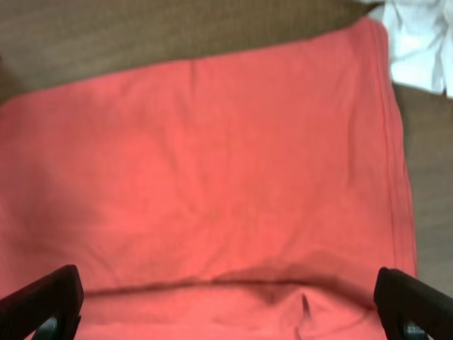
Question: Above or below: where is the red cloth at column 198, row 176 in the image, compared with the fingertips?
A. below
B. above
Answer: B

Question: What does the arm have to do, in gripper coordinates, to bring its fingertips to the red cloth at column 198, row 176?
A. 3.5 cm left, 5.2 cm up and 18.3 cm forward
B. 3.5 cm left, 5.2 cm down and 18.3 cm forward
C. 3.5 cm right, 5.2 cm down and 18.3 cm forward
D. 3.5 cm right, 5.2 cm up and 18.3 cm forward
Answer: B

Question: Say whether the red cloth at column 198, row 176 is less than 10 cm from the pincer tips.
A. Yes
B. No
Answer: B

